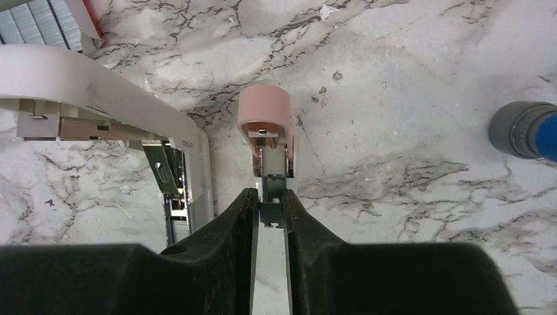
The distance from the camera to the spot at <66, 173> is 0.203 meters.
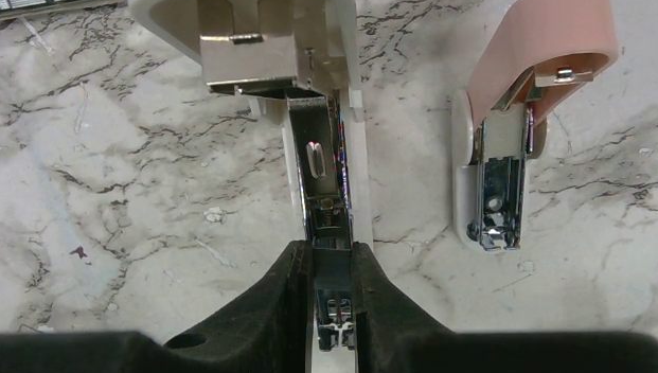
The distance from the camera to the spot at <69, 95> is 0.174 meters.
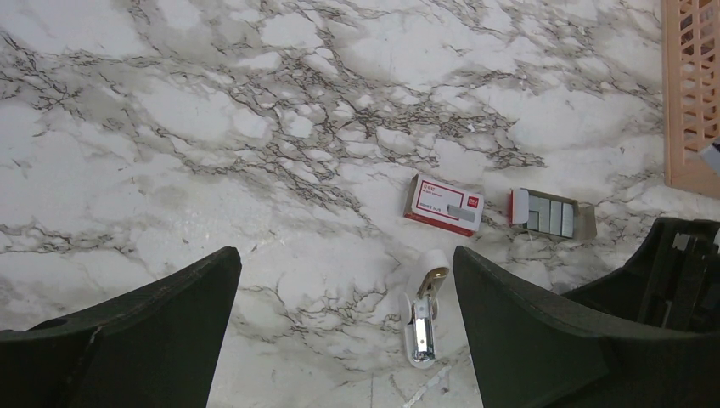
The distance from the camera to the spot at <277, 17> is 0.355 meters.
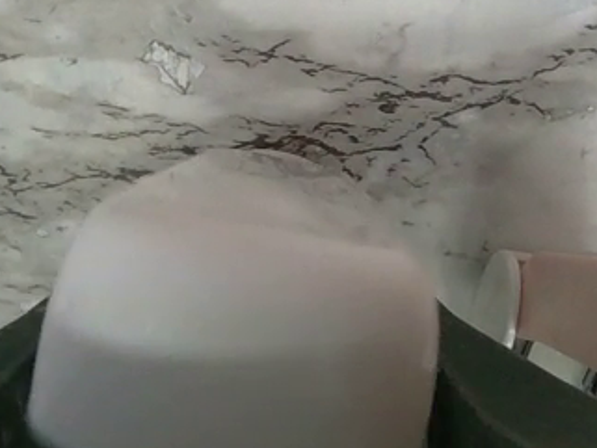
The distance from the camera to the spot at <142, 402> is 0.080 meters.
